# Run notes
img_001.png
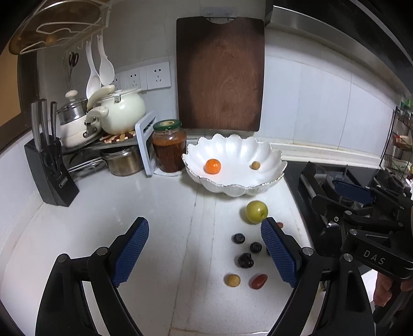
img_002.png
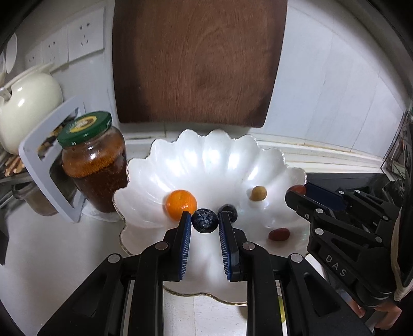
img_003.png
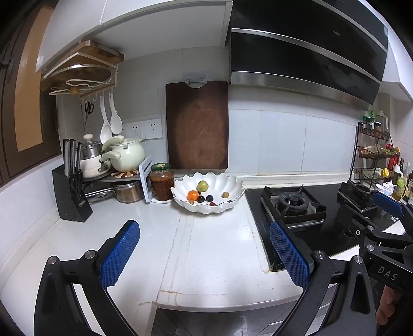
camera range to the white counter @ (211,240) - 17.0 in
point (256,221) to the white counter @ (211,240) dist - 6.6 in
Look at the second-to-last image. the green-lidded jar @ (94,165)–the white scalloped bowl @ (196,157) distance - 7.1 in
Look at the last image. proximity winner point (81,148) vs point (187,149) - point (81,148)
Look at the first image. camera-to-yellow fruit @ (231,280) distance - 8.1 in
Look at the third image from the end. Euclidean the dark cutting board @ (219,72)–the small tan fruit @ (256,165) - 11.9 in
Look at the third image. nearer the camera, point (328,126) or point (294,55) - point (294,55)
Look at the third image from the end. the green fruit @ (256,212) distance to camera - 11.6 in
